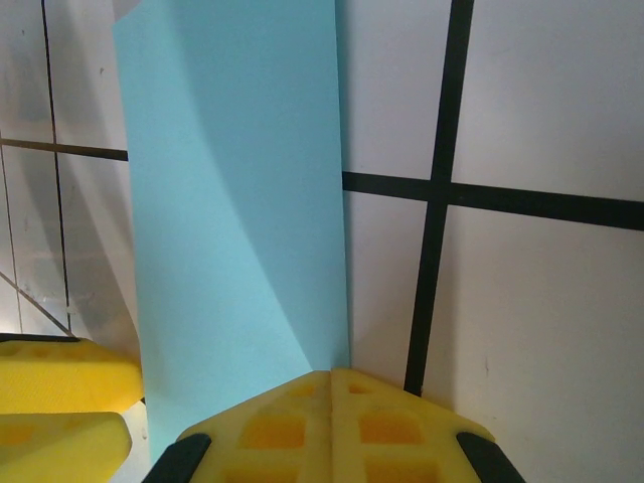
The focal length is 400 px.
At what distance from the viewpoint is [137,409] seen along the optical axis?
17.3 centimetres

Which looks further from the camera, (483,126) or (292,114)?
(292,114)

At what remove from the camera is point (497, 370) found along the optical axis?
7.0 cm

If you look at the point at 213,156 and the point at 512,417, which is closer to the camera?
the point at 512,417

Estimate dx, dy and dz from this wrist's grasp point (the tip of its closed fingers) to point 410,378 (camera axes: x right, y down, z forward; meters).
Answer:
(0.016, -0.007, -0.011)

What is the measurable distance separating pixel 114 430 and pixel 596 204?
138 millimetres

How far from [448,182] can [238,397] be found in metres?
0.090

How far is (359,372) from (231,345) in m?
0.046

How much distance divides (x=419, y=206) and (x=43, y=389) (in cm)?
15.9

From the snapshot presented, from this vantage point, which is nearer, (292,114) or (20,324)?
(292,114)

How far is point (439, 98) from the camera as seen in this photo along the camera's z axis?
0.232 feet

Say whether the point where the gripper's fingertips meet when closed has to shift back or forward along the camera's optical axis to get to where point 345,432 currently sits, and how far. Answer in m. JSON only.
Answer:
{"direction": "back", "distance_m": 0.029}

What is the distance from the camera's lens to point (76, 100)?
170 millimetres

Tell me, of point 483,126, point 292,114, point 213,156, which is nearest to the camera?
point 483,126

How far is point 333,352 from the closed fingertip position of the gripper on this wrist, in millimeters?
9

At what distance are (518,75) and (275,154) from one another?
5.5 centimetres

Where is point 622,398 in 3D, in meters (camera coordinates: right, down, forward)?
(0.045, 0.023, 0.059)

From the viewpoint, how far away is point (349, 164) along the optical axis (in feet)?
0.278

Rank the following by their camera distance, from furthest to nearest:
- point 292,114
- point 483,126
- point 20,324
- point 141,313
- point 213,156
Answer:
1. point 20,324
2. point 141,313
3. point 213,156
4. point 292,114
5. point 483,126

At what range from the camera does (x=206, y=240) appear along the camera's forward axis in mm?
121

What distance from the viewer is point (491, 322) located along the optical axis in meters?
0.070

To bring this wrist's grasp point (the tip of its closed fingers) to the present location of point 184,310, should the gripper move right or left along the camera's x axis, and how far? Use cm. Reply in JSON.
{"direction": "left", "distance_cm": 4.9}

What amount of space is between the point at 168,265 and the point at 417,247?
9.4cm

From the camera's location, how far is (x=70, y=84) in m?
0.173

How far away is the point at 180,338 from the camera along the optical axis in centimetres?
13.9

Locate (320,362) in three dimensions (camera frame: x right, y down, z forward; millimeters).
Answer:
(0, 29, 97)

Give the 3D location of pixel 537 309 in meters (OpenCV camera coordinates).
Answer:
(0.035, 0.010, 0.065)
